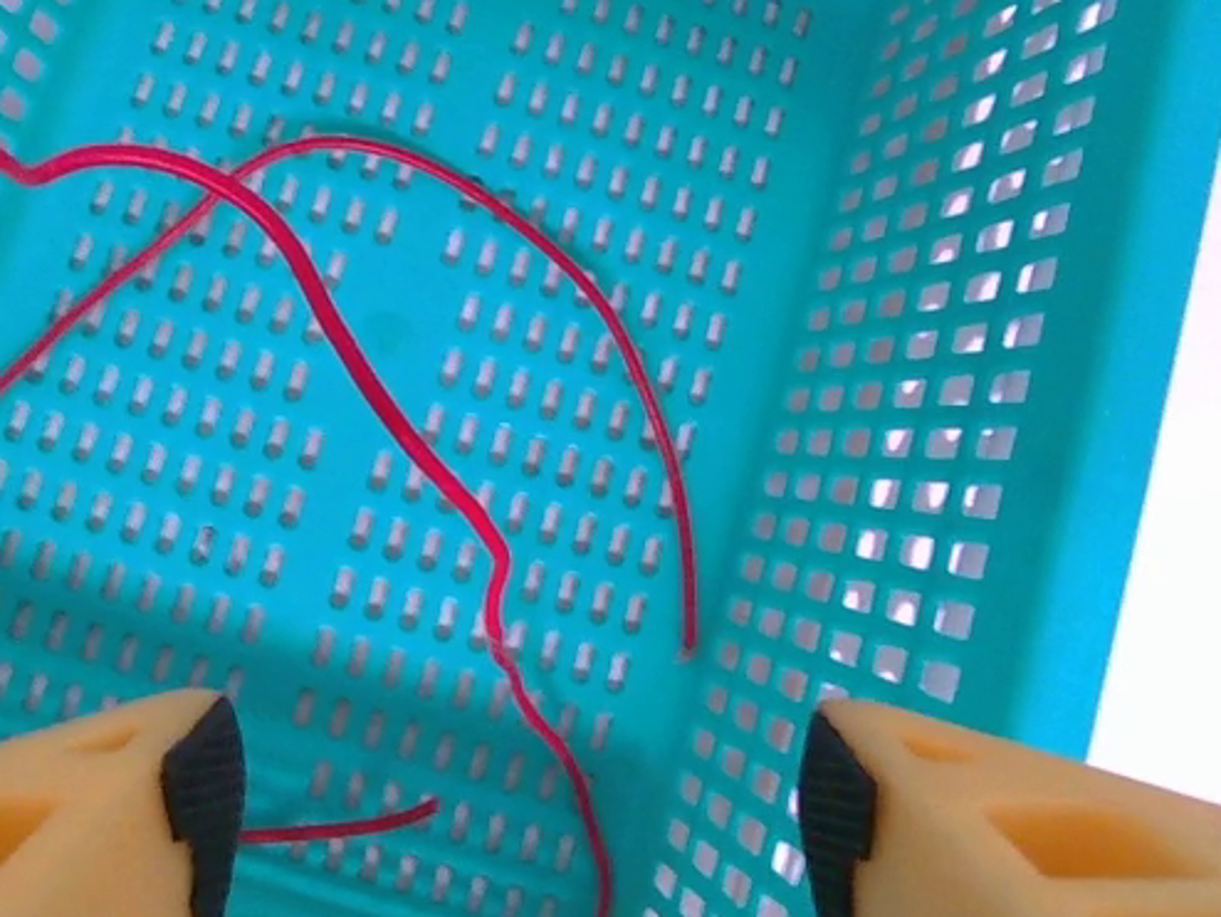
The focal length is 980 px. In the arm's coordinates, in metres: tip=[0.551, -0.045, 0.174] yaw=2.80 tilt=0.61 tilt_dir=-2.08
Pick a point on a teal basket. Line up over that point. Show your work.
Teal basket: at (975, 406)
Going straight down, the gripper lands at: (450, 616)
Offset right in the image ≈ 0.092 m
Offset up in the image ≈ 0.043 m
Image right, in the arm's axes = (cos(yaw), sin(yaw)) = (cos(2.80), sin(2.80)) = (-0.942, 0.335)
Image up, in the arm's axes = (-sin(yaw), cos(yaw)) = (-0.335, -0.942)
Move = offset right · image right + offset up · image up = 0.092 · (-0.942, 0.335) + 0.043 · (-0.335, -0.942) = (-0.101, -0.010) m
Target = tip + move = (0.551, -0.045) + (-0.101, -0.010) = (0.450, -0.055) m
Length of the move = √((-0.101)² + (-0.010)²) = 0.101 m
Lined up already (within 0.02 m)? 0.101 ≥ 0.02, so no
